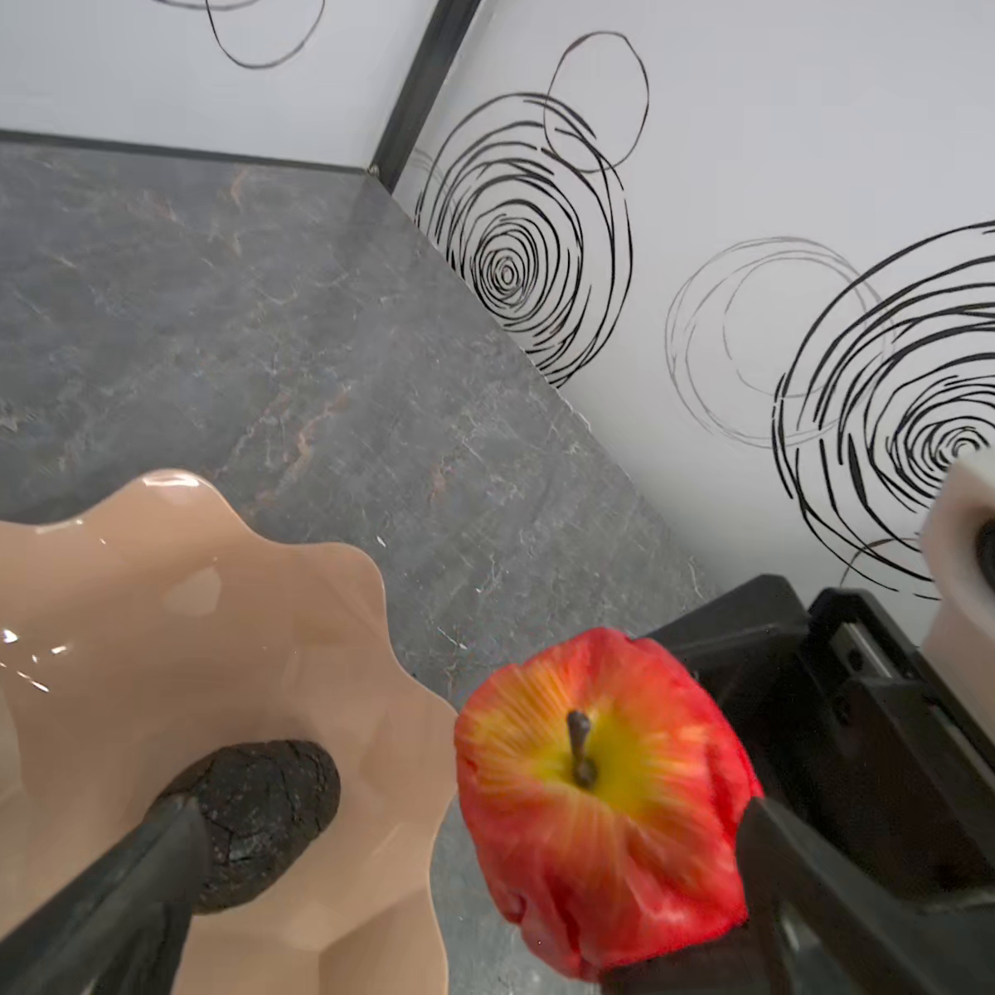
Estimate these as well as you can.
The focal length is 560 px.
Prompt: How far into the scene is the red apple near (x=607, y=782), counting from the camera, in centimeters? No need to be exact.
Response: 11 centimeters

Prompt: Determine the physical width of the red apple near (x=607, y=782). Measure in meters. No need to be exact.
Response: 0.06 meters

